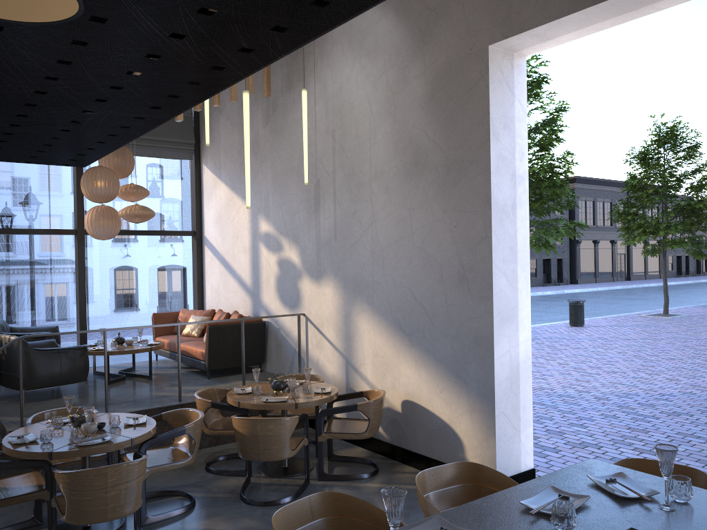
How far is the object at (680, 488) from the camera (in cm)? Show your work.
Edge pixels: (680, 474), (680, 502)
Real size: about 10.6 cm
Size in pixels = 502 - 474 = 28 px
Focal length: about 610 px
Distance from the camera = focal length * real size / size in pixels = 610 * 10.6 / 28 = 230.9 cm
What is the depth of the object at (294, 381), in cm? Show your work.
Edge pixels: (285, 379), (306, 382)
Real size: about 22.6 cm
Size in pixels = sqrt((306 - 285)^2 + (382 - 379)^2) = 21 px
Distance from the camera = focal length * real size / size in pixels = 610 * 22.6 / 21 = 656.5 cm
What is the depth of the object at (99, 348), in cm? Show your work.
Edge pixels: (88, 349), (111, 348)
Real size: about 29.2 cm
Size in pixels = sqrt((111 - 88)^2 + (349 - 348)^2) = 23 px
Distance from the camera = focal length * real size / size in pixels = 610 * 29.2 / 23 = 774.4 cm
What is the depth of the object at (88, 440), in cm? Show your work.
Edge pixels: (71, 444), (109, 436)
Real size: about 28.1 cm
Size in pixels = sqrt((109 - 71)^2 + (444 - 436)^2) = 39 px
Distance from the camera = focal length * real size / size in pixels = 610 * 28.1 / 39 = 439.5 cm
